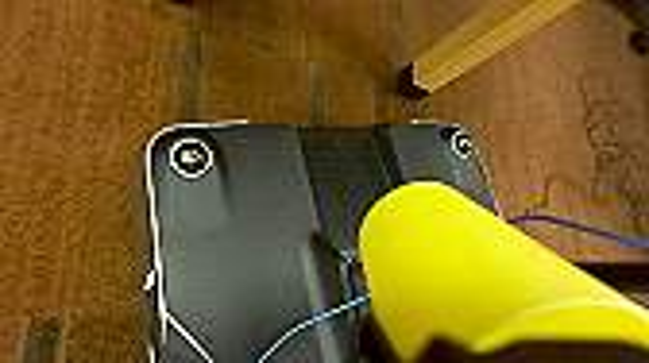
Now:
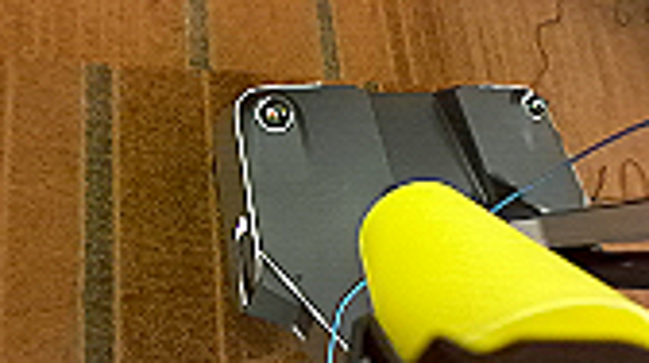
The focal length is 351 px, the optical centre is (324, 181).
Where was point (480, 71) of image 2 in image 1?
hidden
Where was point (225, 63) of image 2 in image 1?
hidden
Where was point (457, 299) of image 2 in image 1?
on the gripper
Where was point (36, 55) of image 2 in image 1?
out of view
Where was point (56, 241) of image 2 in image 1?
out of view
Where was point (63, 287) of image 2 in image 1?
out of view
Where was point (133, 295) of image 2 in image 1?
out of view
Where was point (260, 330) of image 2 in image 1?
out of view
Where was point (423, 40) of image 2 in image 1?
hidden
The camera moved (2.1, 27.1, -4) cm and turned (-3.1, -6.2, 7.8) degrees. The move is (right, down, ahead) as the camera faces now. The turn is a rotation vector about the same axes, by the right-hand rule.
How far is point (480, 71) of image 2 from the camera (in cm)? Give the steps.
Match in image 1: hidden, so can't triangulate
Depth ≈ 108.4 cm
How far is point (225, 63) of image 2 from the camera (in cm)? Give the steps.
Match in image 1: hidden, so can't triangulate
Depth ≈ 80.6 cm
